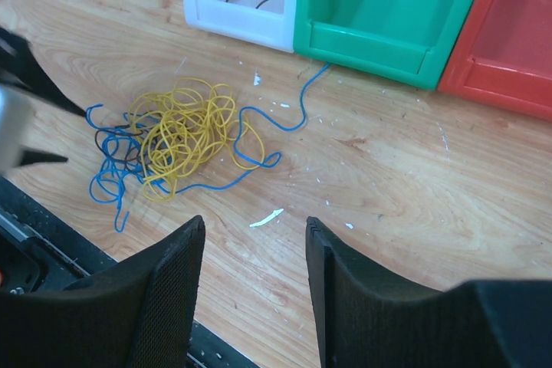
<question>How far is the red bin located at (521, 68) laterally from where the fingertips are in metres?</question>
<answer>0.171 to the right</answer>
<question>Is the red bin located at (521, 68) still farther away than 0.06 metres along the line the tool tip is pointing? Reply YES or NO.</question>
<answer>YES</answer>
